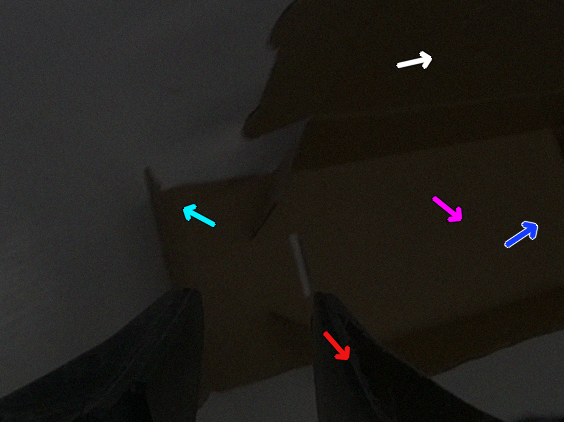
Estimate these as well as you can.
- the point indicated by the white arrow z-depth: 9.4 inches.
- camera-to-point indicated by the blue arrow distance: 13.7 inches.
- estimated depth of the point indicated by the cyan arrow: 10.6 inches.
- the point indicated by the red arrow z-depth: 3.9 inches.
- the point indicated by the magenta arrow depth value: 13.0 inches.
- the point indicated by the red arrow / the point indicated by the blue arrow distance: 11.1 inches.
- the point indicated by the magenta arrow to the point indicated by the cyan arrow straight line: 5.8 inches.
